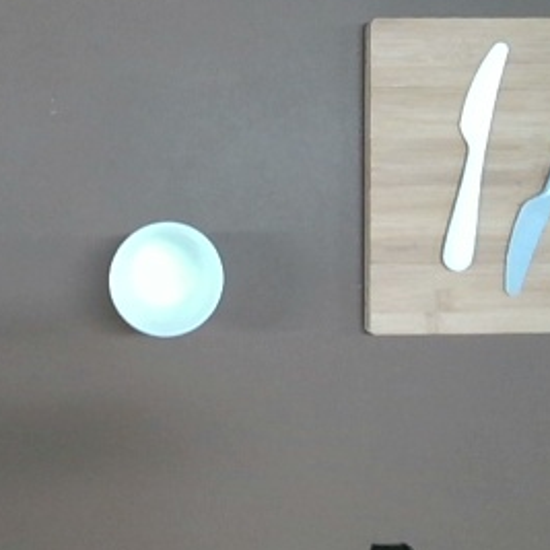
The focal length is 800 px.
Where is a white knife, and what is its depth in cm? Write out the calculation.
Pixel: (478, 110)
Edges: (453, 268), (490, 49)
Size in pixels = √((490 − 453)² + (268 − 49)²) = 222 px
Real size ≈ 16.6 cm
Depth = focal length × real size / size in pixels = 800 × 16.6 / 222 = 59.8 cm
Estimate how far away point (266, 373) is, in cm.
62.2
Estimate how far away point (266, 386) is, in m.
0.62
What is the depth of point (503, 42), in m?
0.59
